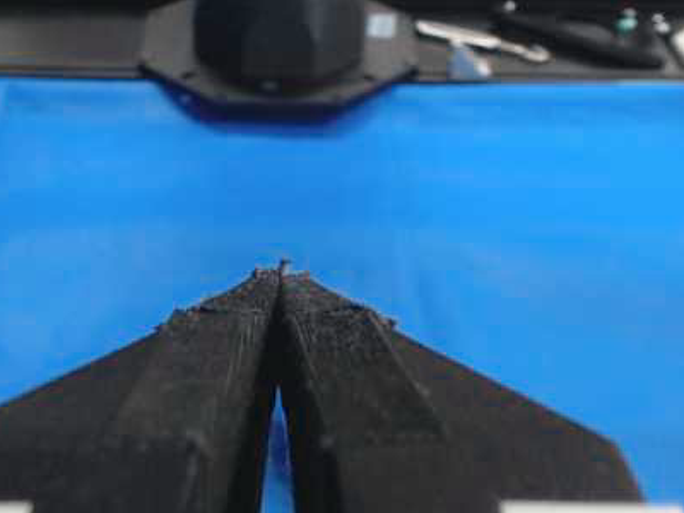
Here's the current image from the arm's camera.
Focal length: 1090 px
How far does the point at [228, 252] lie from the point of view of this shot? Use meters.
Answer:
The point at [228, 252] sits about 0.629 m away.
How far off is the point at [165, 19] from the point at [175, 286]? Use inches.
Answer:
Best guess: 12.9 in.
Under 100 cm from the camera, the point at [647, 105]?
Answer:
yes
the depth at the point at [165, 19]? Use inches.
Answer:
The depth is 33.5 in.
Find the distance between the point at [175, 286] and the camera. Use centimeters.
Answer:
The point at [175, 286] sits about 60.0 cm away.
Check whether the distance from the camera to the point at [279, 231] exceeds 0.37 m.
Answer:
yes
